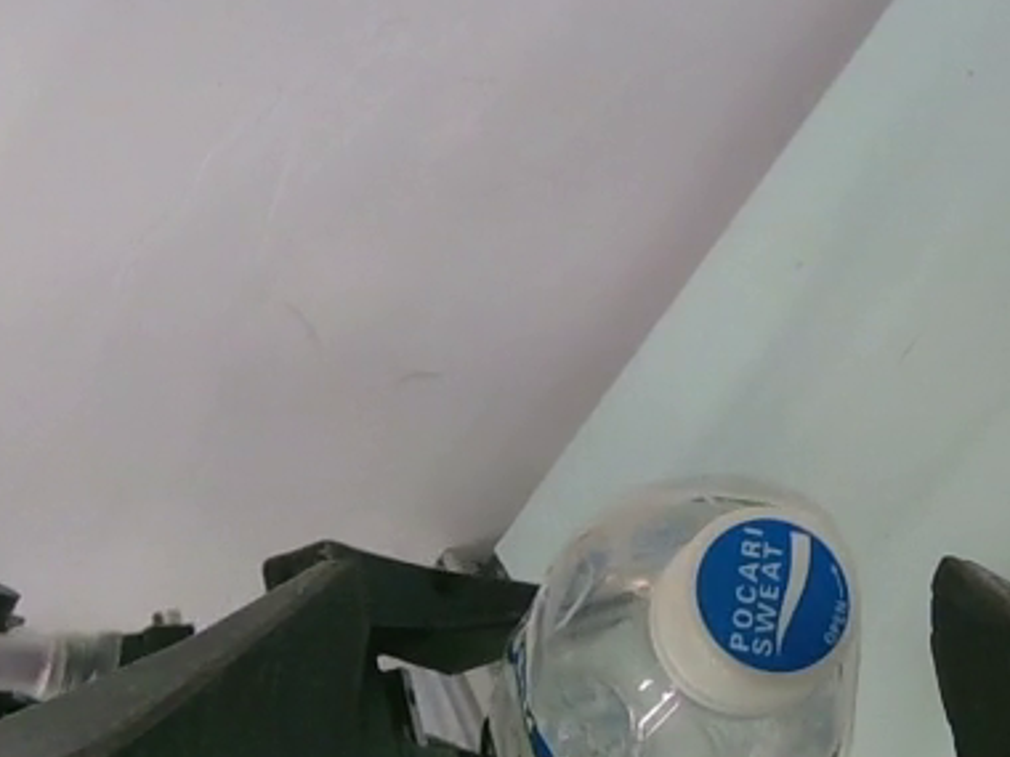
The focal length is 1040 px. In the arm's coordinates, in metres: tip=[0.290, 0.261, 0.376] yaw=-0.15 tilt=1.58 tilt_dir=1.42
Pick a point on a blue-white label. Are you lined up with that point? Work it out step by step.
Blue-white label: pixel (769, 583)
Spot straight below the gripper: (762, 649)
Error right in the image ~ 0.004 m
Error up in the image ~ 0.010 m
Image right, in the arm's axes = (cos(yaw), sin(yaw)) = (cos(-0.15), sin(-0.15)) = (0.989, -0.149)
Image up, in the arm's axes = (-sin(yaw), cos(yaw)) = (0.149, 0.989)
Move = error right * image right + error up * image up = 0.004 * (0.989, -0.149) + 0.010 * (0.149, 0.989) = (0.005, 0.009) m
Goal = tip + move = (0.290, 0.261) + (0.005, 0.009) = (0.295, 0.270) m
Distance to move = sqrt(0.005**2 + 0.009**2) = 0.010 m
Lined up (within 0.02 m)? 0.010 < 0.02, so yes
